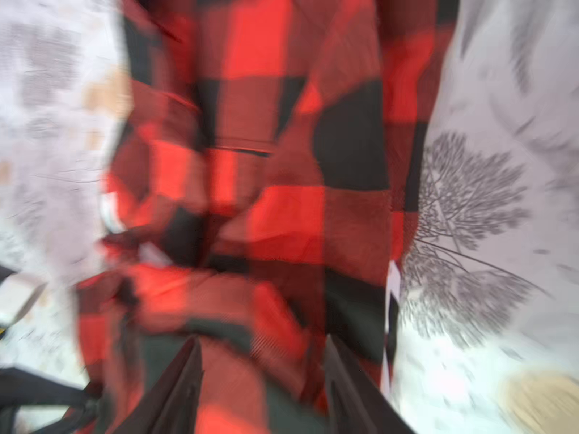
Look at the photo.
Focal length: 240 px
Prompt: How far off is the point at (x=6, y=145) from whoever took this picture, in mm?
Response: Maybe 309 mm.

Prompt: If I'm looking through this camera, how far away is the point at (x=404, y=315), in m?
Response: 0.130 m, roughly.

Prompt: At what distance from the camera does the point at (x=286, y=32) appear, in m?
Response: Maybe 0.142 m.

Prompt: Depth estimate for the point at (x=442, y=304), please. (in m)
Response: Close to 0.124 m.

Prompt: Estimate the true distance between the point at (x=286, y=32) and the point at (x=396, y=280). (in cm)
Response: Around 14.1 cm.

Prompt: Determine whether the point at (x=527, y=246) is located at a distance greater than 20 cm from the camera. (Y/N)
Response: N

